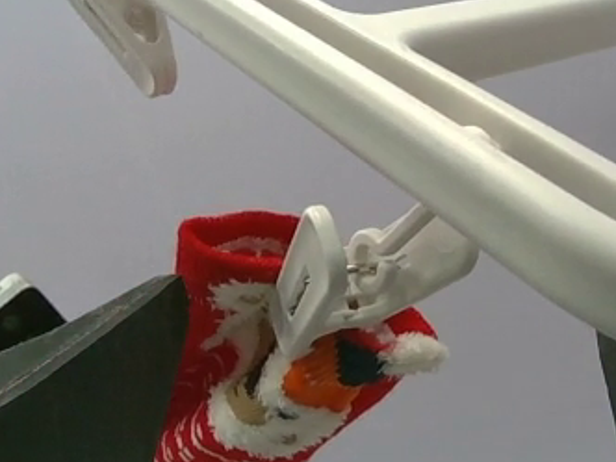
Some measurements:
[INFO] depth to point x=407, y=67: 114 mm
[INFO] point x=468, y=39 z distance from camera: 137 mm
[INFO] depth of point x=596, y=286: 82 mm
